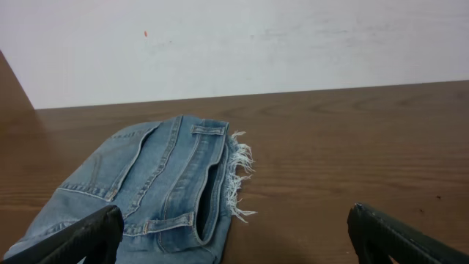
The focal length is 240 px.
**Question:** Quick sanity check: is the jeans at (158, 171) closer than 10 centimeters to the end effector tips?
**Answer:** no

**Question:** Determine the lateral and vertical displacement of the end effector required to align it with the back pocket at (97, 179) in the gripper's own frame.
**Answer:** left by 0.171 meters, down by 0.108 meters

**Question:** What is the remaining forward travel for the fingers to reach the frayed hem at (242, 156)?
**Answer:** approximately 0.225 meters

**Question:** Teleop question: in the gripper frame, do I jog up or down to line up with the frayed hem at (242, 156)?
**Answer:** down

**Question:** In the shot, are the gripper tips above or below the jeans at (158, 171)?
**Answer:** below

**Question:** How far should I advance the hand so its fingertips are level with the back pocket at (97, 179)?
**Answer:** approximately 0.166 meters

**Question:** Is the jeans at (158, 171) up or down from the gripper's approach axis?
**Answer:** down

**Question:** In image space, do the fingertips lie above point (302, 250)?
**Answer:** yes

